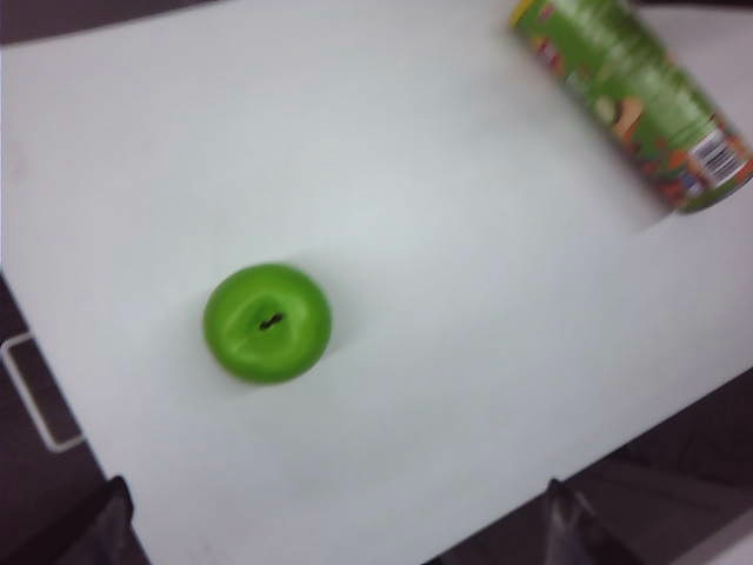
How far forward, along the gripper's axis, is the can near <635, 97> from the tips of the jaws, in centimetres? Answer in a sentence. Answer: Along the gripper's pointing direction, the can near <635, 97> lies ahead of the fingertips by 34.1 centimetres.
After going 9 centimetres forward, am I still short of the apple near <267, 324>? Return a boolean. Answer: True
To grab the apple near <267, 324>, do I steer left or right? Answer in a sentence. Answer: Relative to the end effector, the apple near <267, 324> falls on the left.
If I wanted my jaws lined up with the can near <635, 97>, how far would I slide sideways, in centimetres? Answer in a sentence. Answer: Lining my fingers up with the can near <635, 97> takes a sideways move of 18.6 centimetres to the right.
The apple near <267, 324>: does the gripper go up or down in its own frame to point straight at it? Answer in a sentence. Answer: In the tool frame, the vertical direction toward the apple near <267, 324> is down.
